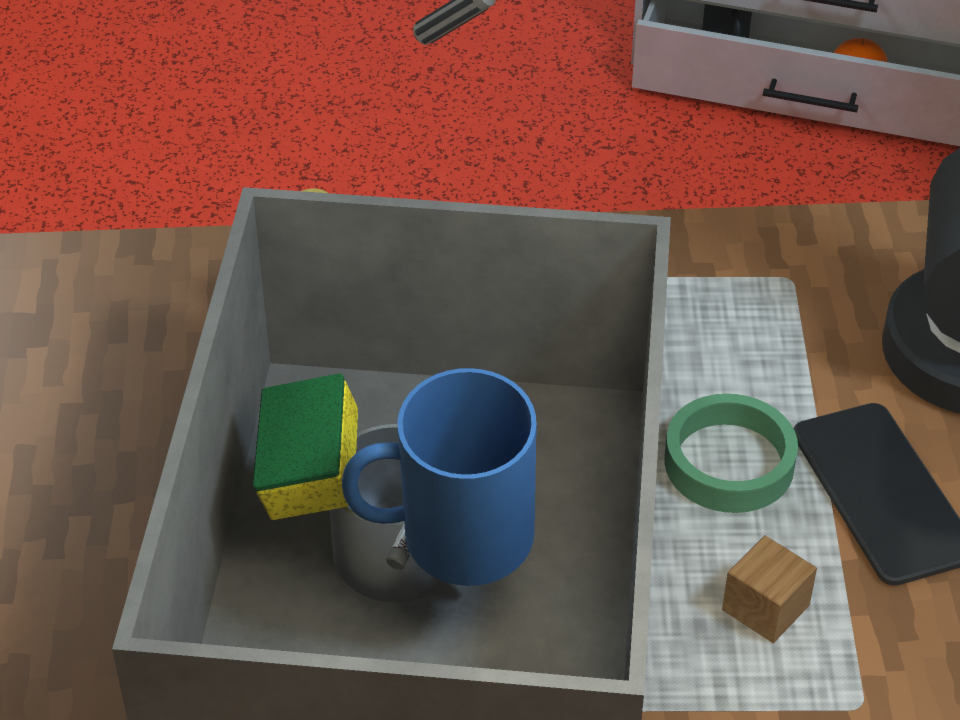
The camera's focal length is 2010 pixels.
Input: delta depth the phone @ (882, 492) vs the mug @ (460, 508)?
A: 0.23 meters
B: 0.48 meters
Output: A: 0.23 meters
Input: what is distance of the cube @ (769, 588) to the camera
A: 1.33 meters
B: 0.91 meters
C: 1.94 meters
Output: A: 1.33 meters
Input: i need the depth for point (318, 443)
A: 0.80 meters
B: 1.31 meters
C: 0.30 meters
D: 0.49 meters
Output: B: 1.31 meters
Input: If I'm looking through this camera, how far away is the sponge @ (304, 445)?
A: 3.12 meters
B: 1.31 meters
C: 2.02 meters
D: 4.81 meters
Output: B: 1.31 meters
Input: Camera distance of point (384, 326)?
A: 1.49 meters
B: 0.76 meters
Output: A: 1.49 meters
Input: Checking: how far is point (766, 231) from my camera right now?
A: 0.44 meters
B: 0.85 meters
C: 0.23 meters
D: 1.64 meters
Output: D: 1.64 meters
